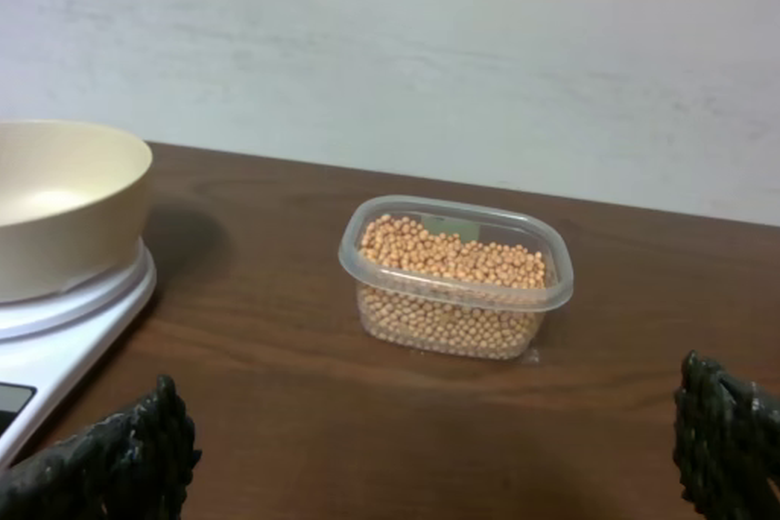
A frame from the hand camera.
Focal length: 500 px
**Question:** In a horizontally flipped, selfie-style version of this photo, is the white scale at (20, 347) on the left or right?
**Answer:** Right

**Question:** Looking at this photo's reflection in a mirror, which side of the picture is the white scale at (20, 347) on, left or right?
**Answer:** Right

